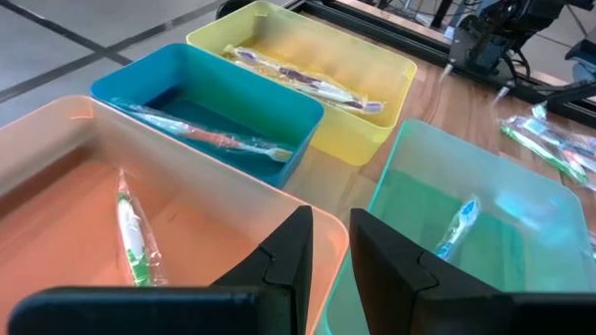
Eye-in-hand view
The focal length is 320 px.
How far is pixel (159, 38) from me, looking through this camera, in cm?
Pixel (159, 38) sits about 232.3 cm away.

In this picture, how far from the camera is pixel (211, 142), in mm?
337 mm, roughly.

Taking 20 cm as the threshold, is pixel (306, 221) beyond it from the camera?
No.

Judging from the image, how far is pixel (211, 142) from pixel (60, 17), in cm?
approx 269.5 cm

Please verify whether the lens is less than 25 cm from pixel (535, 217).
No.

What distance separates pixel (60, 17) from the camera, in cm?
I'd say 227.0 cm.

